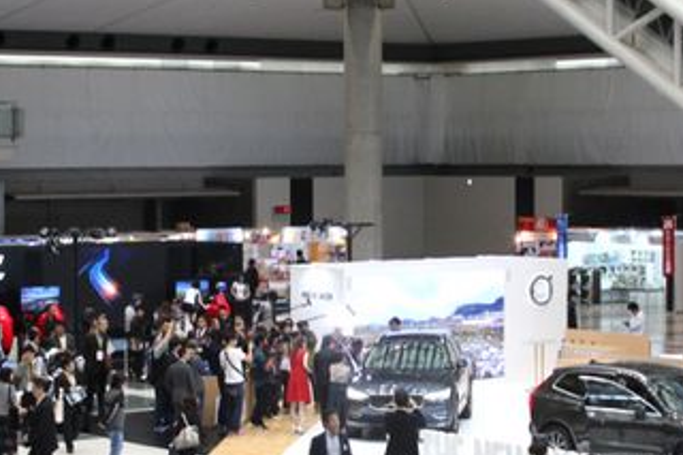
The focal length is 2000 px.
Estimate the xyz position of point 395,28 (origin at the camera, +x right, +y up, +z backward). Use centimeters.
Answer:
(147, 536, -5393)

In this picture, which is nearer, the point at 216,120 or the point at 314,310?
the point at 314,310

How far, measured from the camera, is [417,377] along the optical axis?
25.0 metres

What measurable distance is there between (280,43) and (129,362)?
78.1 feet

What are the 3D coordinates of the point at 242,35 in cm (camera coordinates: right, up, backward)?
(-266, 515, -5371)

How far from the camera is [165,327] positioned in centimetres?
2848

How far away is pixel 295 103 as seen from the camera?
55794 millimetres

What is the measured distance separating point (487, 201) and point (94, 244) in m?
23.4

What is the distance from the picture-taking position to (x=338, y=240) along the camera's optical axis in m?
40.1

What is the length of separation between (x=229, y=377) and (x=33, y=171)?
26863 millimetres

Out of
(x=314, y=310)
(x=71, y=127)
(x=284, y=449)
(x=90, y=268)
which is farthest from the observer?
(x=71, y=127)

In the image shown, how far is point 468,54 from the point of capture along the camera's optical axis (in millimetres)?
56124

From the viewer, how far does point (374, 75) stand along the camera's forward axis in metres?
42.0

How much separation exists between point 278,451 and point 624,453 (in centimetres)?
483

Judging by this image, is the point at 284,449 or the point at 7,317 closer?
the point at 284,449

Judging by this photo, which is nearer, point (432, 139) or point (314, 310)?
point (314, 310)

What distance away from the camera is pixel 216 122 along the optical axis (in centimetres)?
5427

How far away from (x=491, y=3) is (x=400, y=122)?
8117mm

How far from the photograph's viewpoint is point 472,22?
52726 mm

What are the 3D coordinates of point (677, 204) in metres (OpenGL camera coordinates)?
(9.32, 0.65, -55.01)

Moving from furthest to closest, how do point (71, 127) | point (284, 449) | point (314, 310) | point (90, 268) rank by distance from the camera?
point (71, 127)
point (90, 268)
point (314, 310)
point (284, 449)

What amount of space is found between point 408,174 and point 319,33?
5668 mm

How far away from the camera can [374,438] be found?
2478 cm
